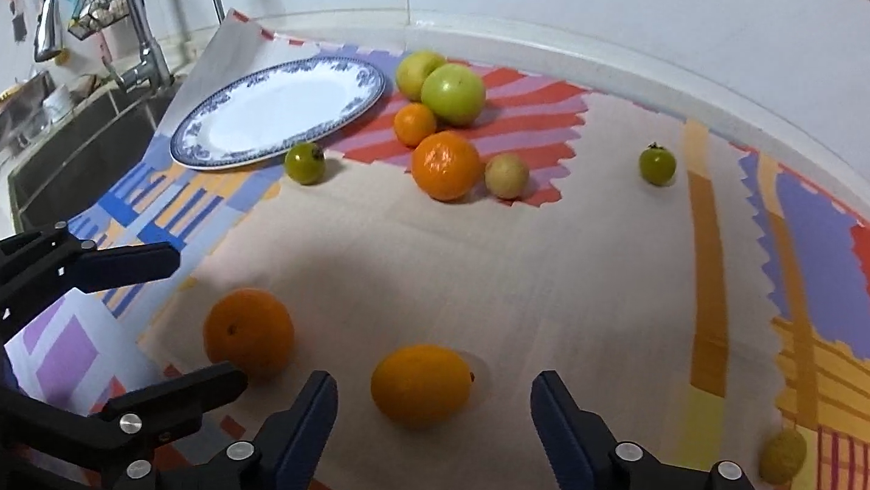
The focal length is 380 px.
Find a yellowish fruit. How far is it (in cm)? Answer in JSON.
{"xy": [420, 385], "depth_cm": 13.0}
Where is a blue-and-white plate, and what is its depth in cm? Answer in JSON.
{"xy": [254, 119], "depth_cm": 31.1}
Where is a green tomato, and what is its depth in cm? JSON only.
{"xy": [305, 160], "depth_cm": 22.7}
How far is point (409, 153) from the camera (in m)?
0.261
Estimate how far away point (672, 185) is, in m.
0.239
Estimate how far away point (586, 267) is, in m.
0.193
